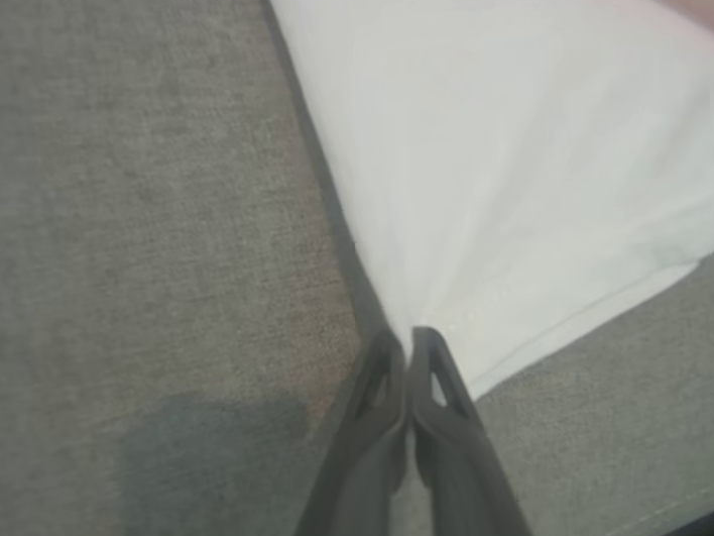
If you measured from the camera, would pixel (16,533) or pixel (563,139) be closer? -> pixel (16,533)
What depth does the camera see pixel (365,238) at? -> 11.5 centimeters
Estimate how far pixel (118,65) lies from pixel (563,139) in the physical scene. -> 10.6 centimeters
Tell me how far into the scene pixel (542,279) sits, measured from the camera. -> 12.6 centimeters
